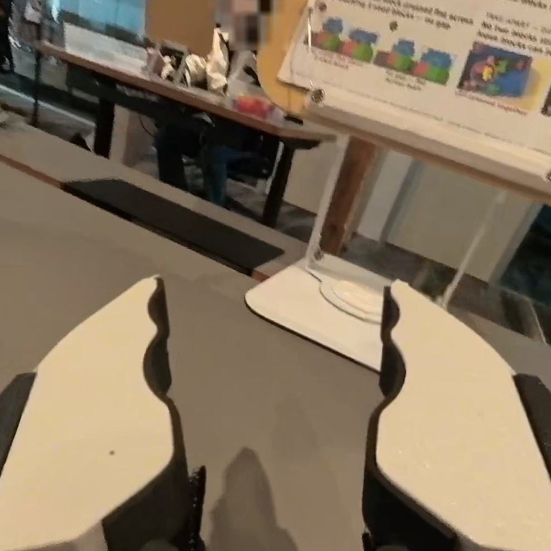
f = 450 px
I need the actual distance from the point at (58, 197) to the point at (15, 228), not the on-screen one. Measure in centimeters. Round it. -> Close to 10 cm.
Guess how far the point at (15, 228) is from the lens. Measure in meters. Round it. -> Depth: 0.38 m.
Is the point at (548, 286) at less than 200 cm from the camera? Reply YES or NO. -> NO
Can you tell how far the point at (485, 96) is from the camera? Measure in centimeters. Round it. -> It's about 36 cm away.
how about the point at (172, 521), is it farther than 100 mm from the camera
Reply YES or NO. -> NO
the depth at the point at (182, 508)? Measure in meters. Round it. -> Around 0.07 m.
